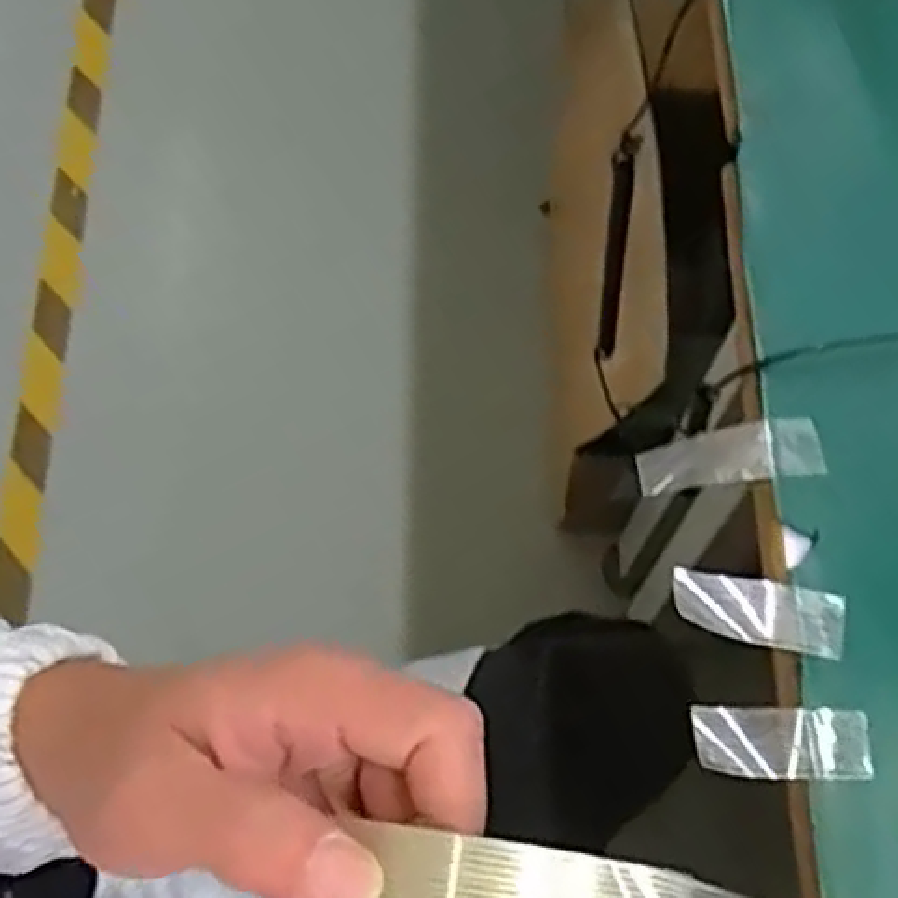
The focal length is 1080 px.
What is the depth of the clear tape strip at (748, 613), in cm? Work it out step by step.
Edge pixels: (672, 595), (844, 629)
True size ~ 5.5 cm
Size in pixels = sqrt((844 - 672)**2 + (629 - 595)**2) = 175 px
Depth = focal length * true size / size in pixels = 1080 * 5.5 / 175 = 33.9 cm
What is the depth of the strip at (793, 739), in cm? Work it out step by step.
Edge pixels: (693, 741), (870, 744)
True size ~ 5.3 cm
Size in pixels = sqrt((870 - 693)**2 + (744 - 741)**2) = 177 px
Depth = focal length * true size / size in pixels = 1080 * 5.3 / 177 = 32.3 cm
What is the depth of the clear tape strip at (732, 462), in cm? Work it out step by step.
Edge pixels: (636, 468), (821, 443)
True size ~ 6.4 cm
Size in pixels = sqrt((821 - 636)**2 + (468 - 443)**2) = 187 px
Depth = focal length * true size / size in pixels = 1080 * 6.4 / 187 = 37.0 cm
